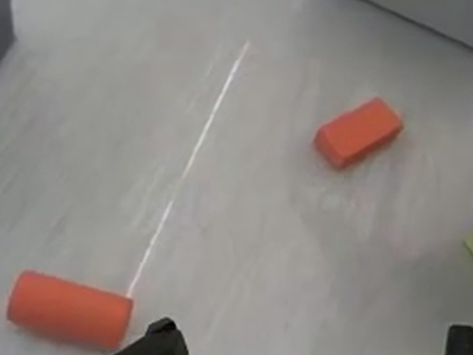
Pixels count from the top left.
Question: Find the true width of the orange block at 356,131.
Options: 7.3 cm | 3.5 cm
Answer: 3.5 cm

Question: How distant is the orange block at 356,131 from the orange cylinder at 66,308?
Options: 11.1 cm | 22.6 cm | 15.8 cm
Answer: 22.6 cm

Question: Estimate depth: the orange block at 356,131.
Options: 40.8 cm | 143.3 cm | 94.3 cm | 62.0 cm
Answer: 40.8 cm

Question: How far back from the lens is the orange cylinder at 66,308?
Options: 30.6 cm | 16.9 cm
Answer: 30.6 cm

